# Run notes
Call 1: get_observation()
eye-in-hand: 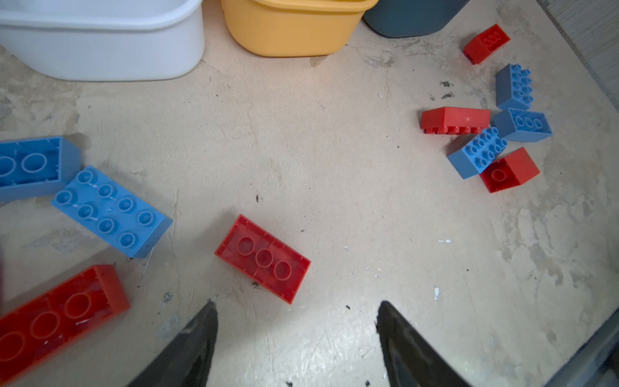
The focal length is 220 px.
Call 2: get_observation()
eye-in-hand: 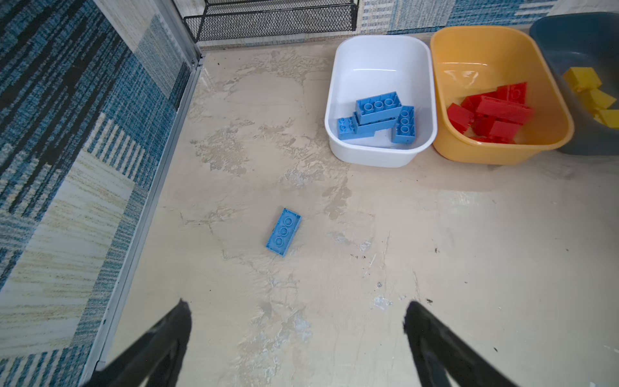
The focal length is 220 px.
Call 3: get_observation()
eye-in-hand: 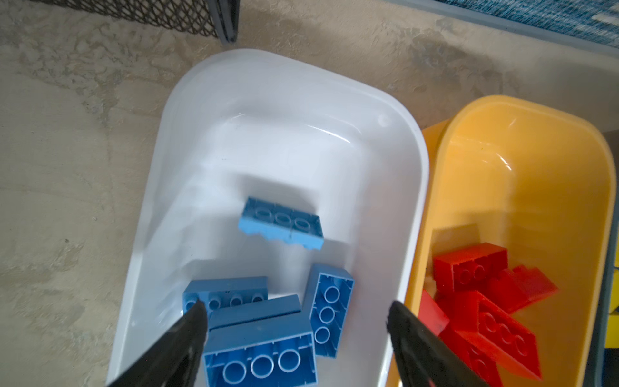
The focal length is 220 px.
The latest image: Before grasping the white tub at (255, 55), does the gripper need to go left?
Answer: Yes
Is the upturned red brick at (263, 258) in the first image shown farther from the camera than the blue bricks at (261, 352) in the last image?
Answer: Yes
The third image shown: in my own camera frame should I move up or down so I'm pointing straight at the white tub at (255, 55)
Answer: Up
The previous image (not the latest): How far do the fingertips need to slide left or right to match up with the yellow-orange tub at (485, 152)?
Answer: Right 27.2 cm
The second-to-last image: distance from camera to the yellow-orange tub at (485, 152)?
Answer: 30.8 cm
